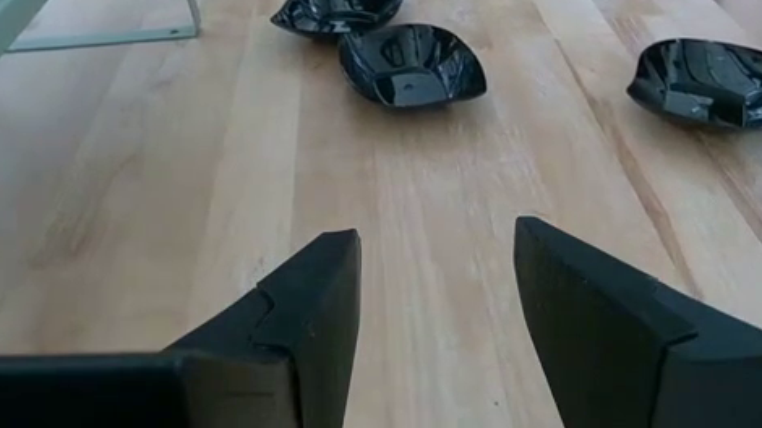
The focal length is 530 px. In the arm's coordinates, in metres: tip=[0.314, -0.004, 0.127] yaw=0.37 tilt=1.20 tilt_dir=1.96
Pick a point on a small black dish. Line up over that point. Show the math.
Small black dish: pixel (720, 85)
Where the gripper would land: below the picture
Gap right in the picture: about 0.178 m
Gap up in the picture: about 0.181 m
Picture right, in the arm's axes = (cos(yaw), sin(yaw)) = (cos(0.37), sin(0.37)) = (0.932, 0.362)
Picture up, in the arm's axes = (-sin(yaw), cos(yaw)) = (-0.362, 0.932)
Move = gap right * picture right + gap up * picture up = 0.178 * (0.932, 0.362) + 0.181 * (-0.362, 0.932) = (0.100, 0.233) m
Target = tip + move = (0.314, -0.004) + (0.100, 0.233) = (0.414, 0.229) m
Distance to move = sqrt(0.100^2 + 0.233^2) = 0.254 m
Lined up to begin with (within 0.02 m)? 0.254 >= 0.02, so no
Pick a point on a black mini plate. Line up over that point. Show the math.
Black mini plate: pixel (341, 4)
Where the gripper would land: below the picture
Gap right in the picture: about -0.049 m
Gap up in the picture: about 0.300 m
Picture right, in the arm's axes = (cos(yaw), sin(yaw)) = (cos(0.37), sin(0.37)) = (0.932, 0.362)
Picture up, in the arm's axes = (-sin(yaw), cos(yaw)) = (-0.362, 0.932)
Move = gap right * picture right + gap up * picture up = -0.049 * (0.932, 0.362) + 0.300 * (-0.362, 0.932) = (-0.154, 0.262) m
Target = tip + move = (0.314, -0.004) + (-0.154, 0.262) = (0.160, 0.258) m
Distance to move = sqrt((-0.154)^2 + 0.262^2) = 0.304 m
Lined up to begin with (within 0.02 m)? 0.304 >= 0.02, so no
